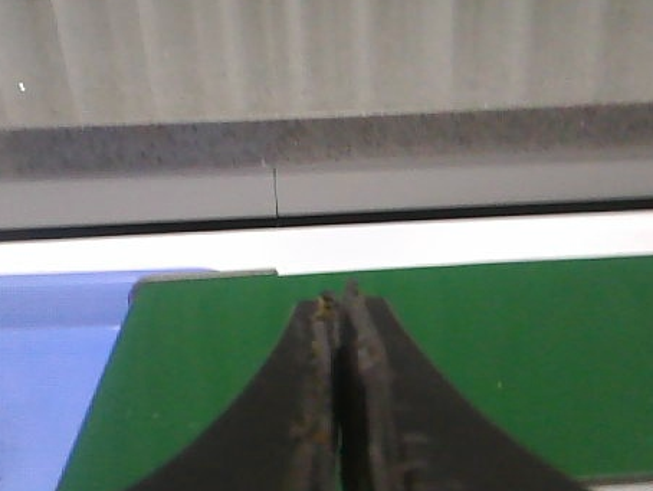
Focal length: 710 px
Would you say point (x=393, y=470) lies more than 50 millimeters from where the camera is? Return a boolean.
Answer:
True
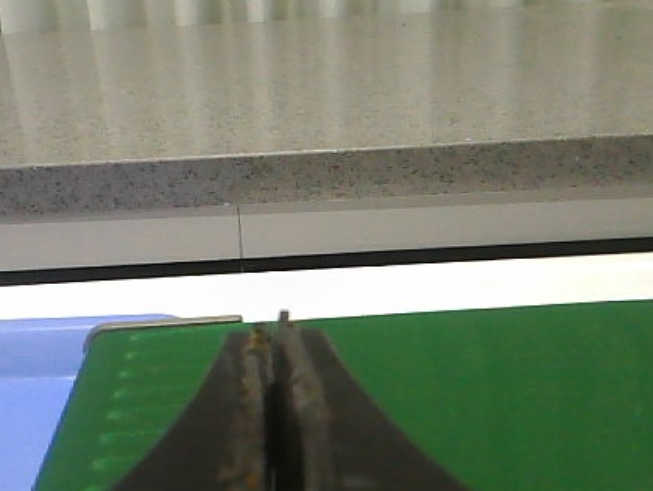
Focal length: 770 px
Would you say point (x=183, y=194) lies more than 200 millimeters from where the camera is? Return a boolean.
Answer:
True
